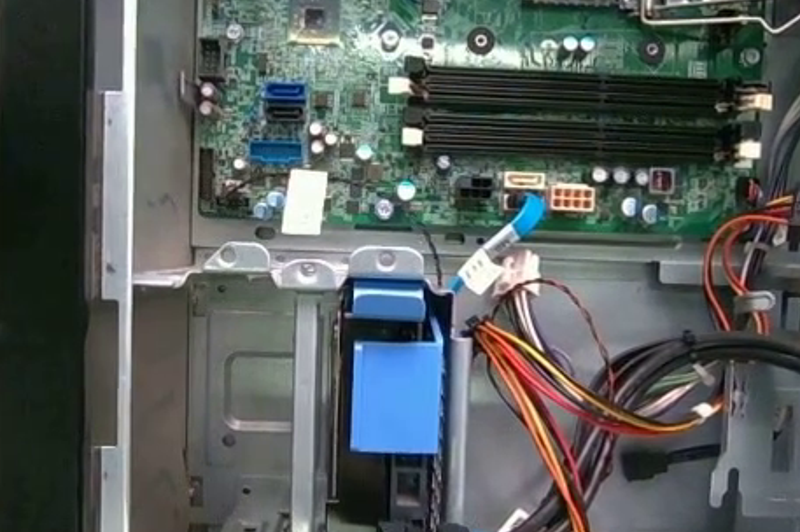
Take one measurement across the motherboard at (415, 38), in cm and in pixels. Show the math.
Actual size ≈ 24.4 cm
Edge pixels: (200, 33), (761, 48)
Size in pixels = √((761 − 200)² + (48 − 33)²) = 561 px
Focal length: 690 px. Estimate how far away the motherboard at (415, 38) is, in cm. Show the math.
Depth = focal length × actual size / size in pixels = 690 × 24.4 / 561 = 30.0 cm
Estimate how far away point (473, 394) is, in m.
0.32
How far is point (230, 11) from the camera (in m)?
0.29
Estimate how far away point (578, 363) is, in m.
0.32
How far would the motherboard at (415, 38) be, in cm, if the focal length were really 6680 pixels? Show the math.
Depth = focal length × actual size / size in pixels = 6680 × 24.4 / 561 = 290.5 cm
